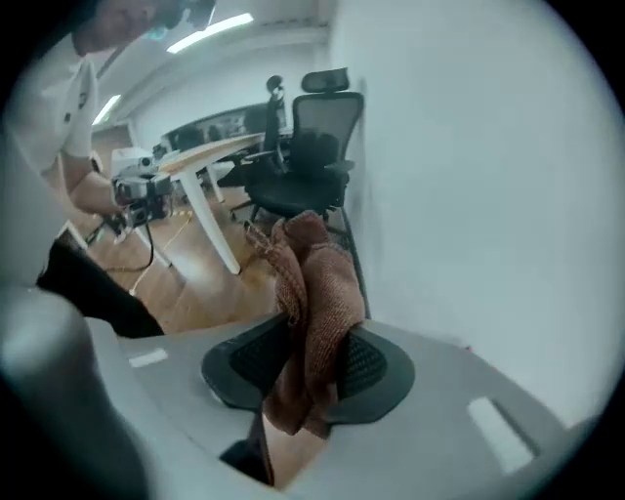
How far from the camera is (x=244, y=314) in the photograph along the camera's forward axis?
2.373ft

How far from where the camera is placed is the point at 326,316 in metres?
0.082

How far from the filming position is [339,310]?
0.270 ft

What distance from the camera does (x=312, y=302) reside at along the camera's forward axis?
9.1 centimetres

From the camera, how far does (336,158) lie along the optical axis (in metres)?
0.762

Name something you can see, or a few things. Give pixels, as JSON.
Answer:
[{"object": "cloth", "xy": [317, 284]}, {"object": "office chair", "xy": [308, 161]}, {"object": "desk", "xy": [200, 157]}]

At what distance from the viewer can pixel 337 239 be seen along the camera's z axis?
0.989 m

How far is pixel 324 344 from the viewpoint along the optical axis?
0.247 ft

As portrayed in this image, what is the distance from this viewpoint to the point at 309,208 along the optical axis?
2.099 feet
